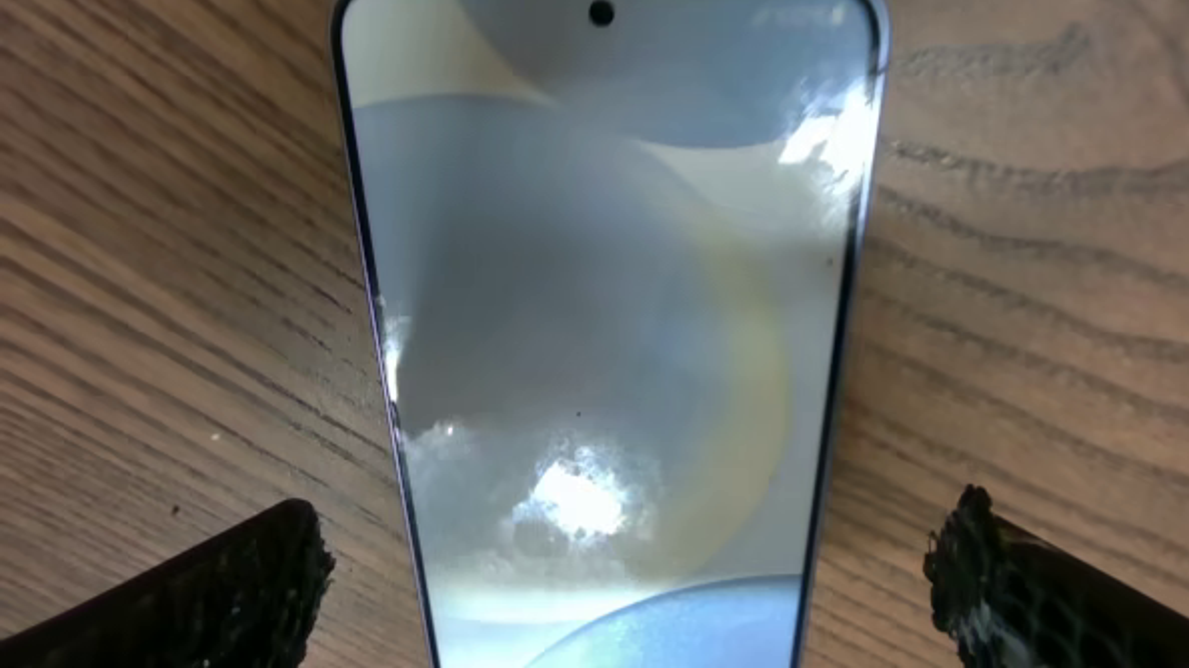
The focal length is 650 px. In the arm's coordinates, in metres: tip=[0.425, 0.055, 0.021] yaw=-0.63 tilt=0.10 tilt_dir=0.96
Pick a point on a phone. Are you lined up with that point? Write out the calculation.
Phone: pixel (611, 125)
Going straight down, the gripper lands at: (637, 465)
Error right in the picture ≈ -0.005 m
Error up in the picture ≈ 0.057 m
Picture right, in the arm's axes = (cos(yaw), sin(yaw)) = (cos(-0.63), sin(-0.63)) = (0.808, -0.589)
Picture up, in the arm's axes = (-sin(yaw), cos(yaw)) = (0.589, 0.808)
Move = error right × picture right + error up × picture up = -0.005 × (0.808, -0.589) + 0.057 × (0.589, 0.808) = (0.030, 0.049) m
Goal = tip + move = (0.425, 0.055) + (0.030, 0.049) = (0.455, 0.104) m
Distance to move = √(0.030² + 0.049²) = 0.057 m
Lined up (within 0.02 m)? 0.057 ≥ 0.02, so no
